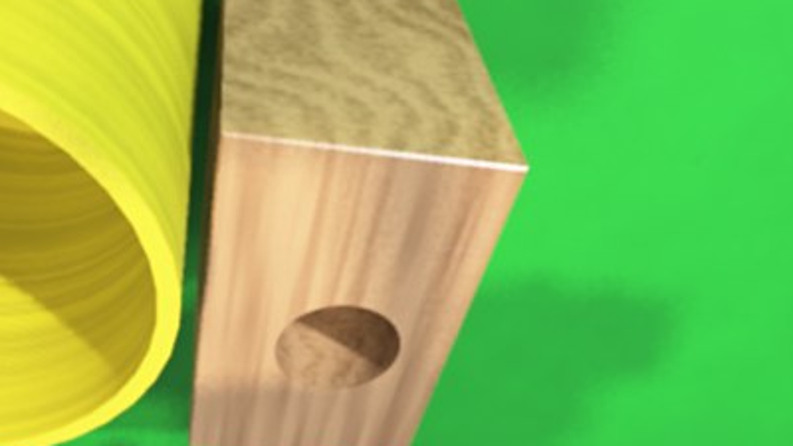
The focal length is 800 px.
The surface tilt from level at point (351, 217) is 0°.
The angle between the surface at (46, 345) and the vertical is 0°.
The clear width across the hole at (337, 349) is 1.0 in.
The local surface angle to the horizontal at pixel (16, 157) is 90°.
